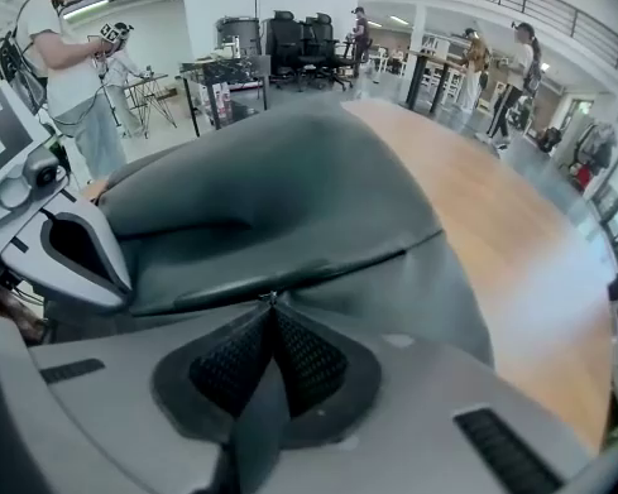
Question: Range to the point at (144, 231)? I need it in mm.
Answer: Approximately 133 millimetres.

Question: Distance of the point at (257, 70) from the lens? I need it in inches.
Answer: Approximately 37.2 inches.

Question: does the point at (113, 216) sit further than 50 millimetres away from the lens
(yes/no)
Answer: Yes.

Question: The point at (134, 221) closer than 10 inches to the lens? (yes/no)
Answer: Yes.

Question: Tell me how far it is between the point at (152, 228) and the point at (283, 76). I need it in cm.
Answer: Approximately 350.2 centimetres.

